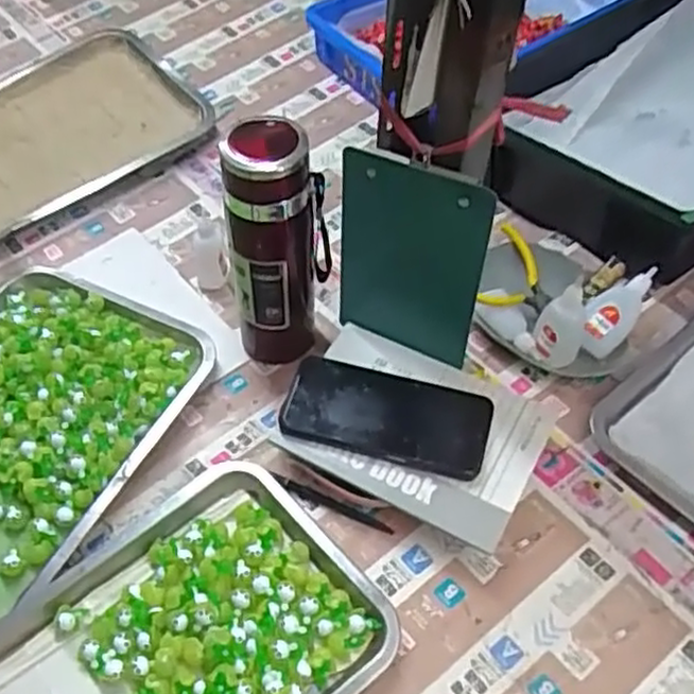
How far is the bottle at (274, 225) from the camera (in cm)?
65.7
